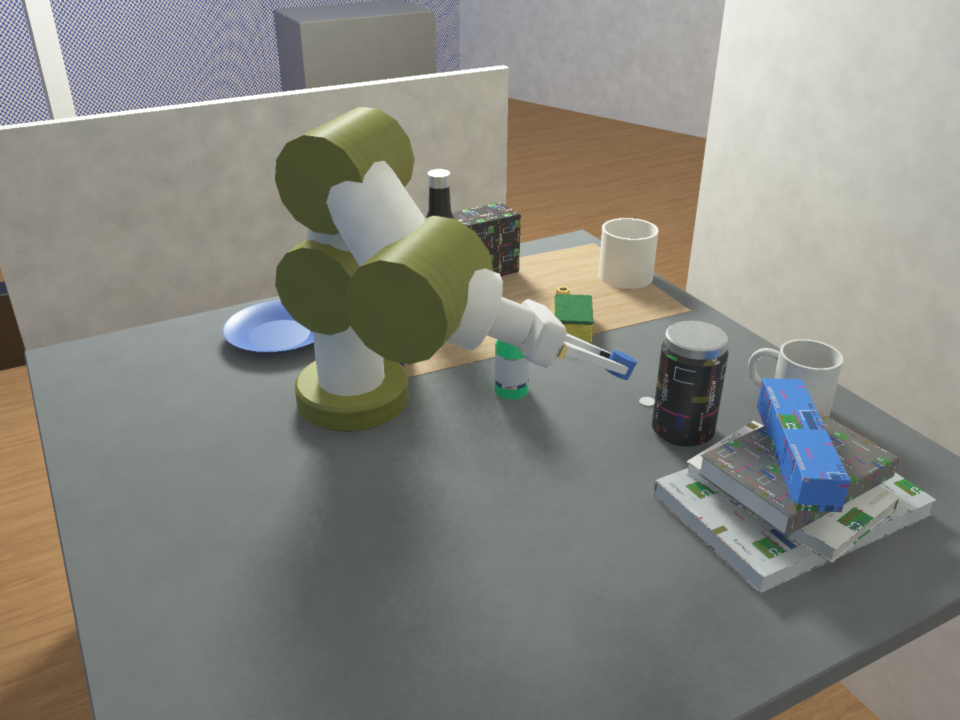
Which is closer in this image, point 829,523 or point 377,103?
point 829,523

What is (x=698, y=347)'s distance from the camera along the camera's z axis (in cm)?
99.3

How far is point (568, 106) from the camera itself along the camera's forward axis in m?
5.357

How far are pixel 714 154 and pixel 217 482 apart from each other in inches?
45.51

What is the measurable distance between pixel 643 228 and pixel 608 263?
94 mm

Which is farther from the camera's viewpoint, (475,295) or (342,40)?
(342,40)

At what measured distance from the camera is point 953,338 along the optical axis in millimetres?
1336

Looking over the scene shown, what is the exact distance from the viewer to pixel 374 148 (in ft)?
3.074

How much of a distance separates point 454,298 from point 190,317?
0.661m

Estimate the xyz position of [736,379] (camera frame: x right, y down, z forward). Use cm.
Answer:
(34.8, 2.6, 119.2)

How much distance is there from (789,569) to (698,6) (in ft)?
14.292

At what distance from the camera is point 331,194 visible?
3.033ft

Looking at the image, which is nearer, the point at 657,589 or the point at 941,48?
the point at 657,589

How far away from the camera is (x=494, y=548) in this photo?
0.909 m

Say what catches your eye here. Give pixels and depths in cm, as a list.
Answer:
- sponge (575, 314): 127.4 cm
- jar (690, 383): 100.9 cm

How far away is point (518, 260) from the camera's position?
1.468 metres

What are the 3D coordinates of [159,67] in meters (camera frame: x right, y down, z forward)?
(-1.497, -1.366, 4.104)

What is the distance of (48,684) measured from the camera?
5.687 ft
